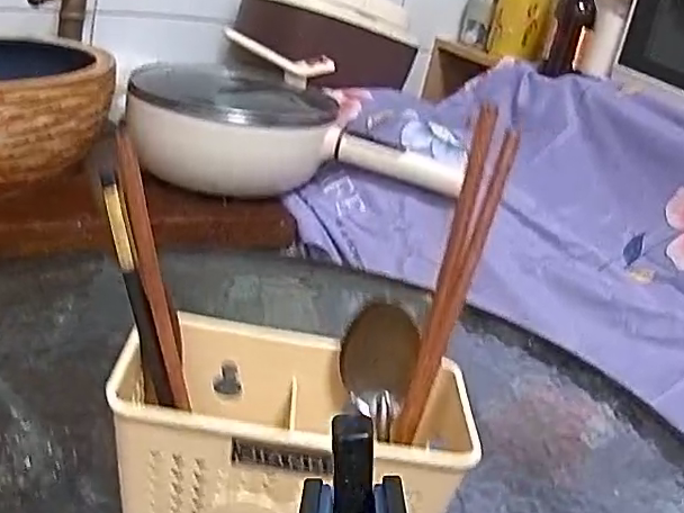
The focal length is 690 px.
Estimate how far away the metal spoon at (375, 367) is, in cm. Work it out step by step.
Physical span ~ 3.2 cm
Edge pixels: (340, 355), (410, 379)
Span in pixels = sqrt((410 - 340)**2 + (379 - 355)**2) = 74 px
Distance from the camera = focal length * physical span / span in pixels = 690 * 3.2 / 74 = 29.8 cm
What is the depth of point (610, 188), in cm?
98.3
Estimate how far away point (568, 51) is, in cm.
110.4
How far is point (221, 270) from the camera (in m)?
0.695
